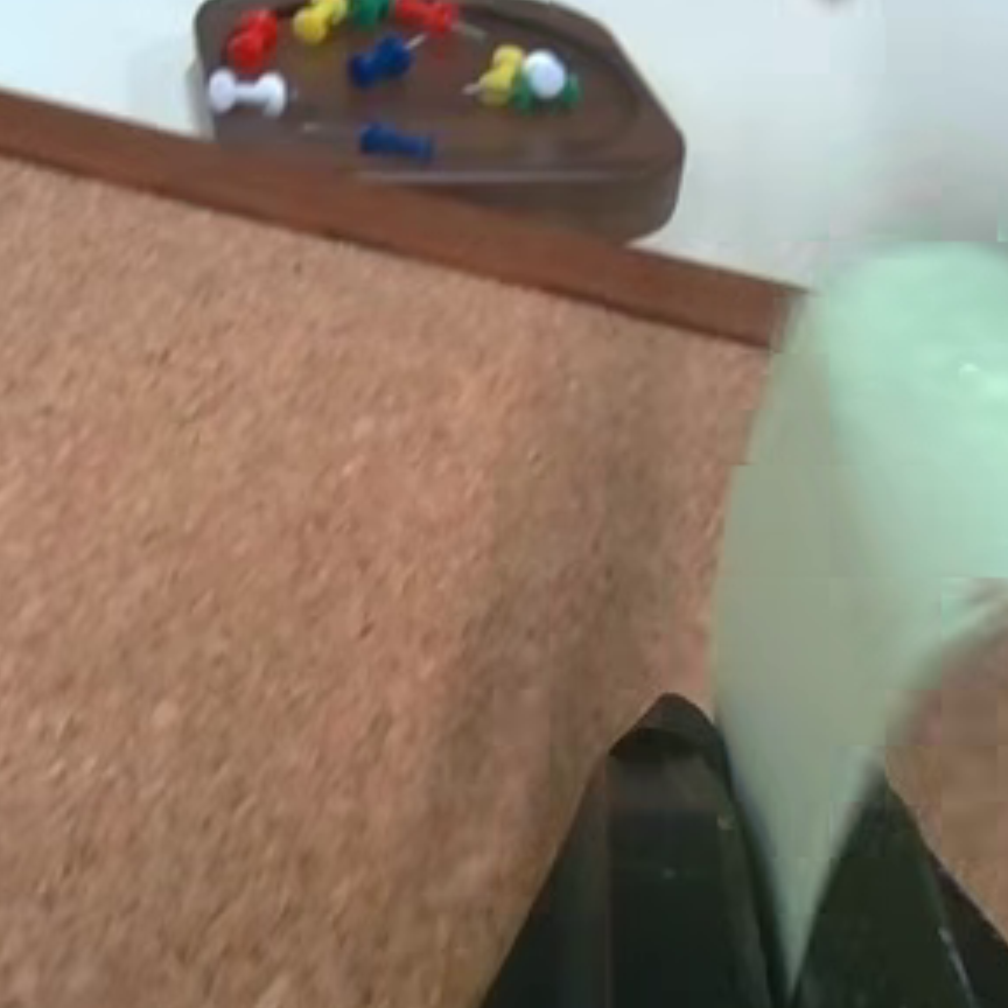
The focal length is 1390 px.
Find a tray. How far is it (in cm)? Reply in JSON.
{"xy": [589, 162], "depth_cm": 25.2}
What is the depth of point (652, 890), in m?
0.07
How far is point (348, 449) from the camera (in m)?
0.18
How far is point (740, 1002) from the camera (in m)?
0.07
